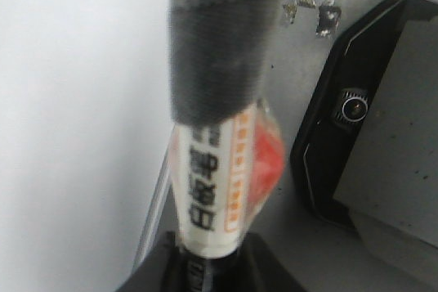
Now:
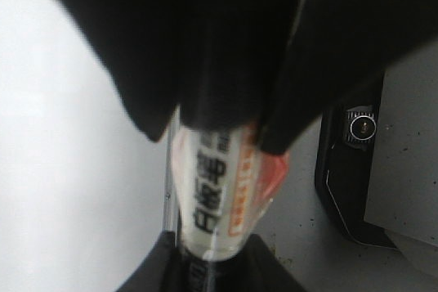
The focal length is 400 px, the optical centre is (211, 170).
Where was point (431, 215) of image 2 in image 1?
[405, 202]
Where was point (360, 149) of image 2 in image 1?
[345, 130]
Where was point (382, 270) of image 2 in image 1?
[333, 248]
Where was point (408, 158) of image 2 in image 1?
[394, 145]
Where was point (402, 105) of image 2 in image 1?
[400, 94]
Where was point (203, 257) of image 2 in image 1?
moved
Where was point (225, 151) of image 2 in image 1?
moved
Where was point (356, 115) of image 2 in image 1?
[351, 96]
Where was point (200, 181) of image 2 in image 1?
moved
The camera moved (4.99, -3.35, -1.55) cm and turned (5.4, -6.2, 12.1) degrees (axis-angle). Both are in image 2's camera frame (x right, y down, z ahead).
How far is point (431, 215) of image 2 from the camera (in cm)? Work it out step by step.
Same point in image 1: (405, 202)
Lens distortion: small
With the camera's turn undone = (405, 202) rotated by (-5.4, 6.2, -12.1) degrees = (470, 194)
Shift in x = 470 - 431 = 39 px
Pixels from centre = 470 - 211 = 259 px
Depth = (focal length * move right - pixels from centre * move ahead) / shift = (400 * 4.99 - 259 * (-1.55)) / 39 = (1996 - (-401.45)) / 39 = 2397.45 / 39 = 61.5 cm
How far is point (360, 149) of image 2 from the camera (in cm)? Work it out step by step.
Same point in image 1: (345, 130)
Lens distortion: small
With the camera's turn undone = (345, 130) rotated by (-5.4, 6.2, -12.1) degrees = (386, 134)
Shift in x = 386 - 360 = 26 px
Pixels from centre = 386 - 211 = 175 px
Depth = (focal length * move right - pixels from centre * move ahead) / shift = (400 * 4.99 - 175 * (-1.55)) / 26 = (1996 - (-271.25)) / 26 = 2267.25 / 26 = 87.2 cm
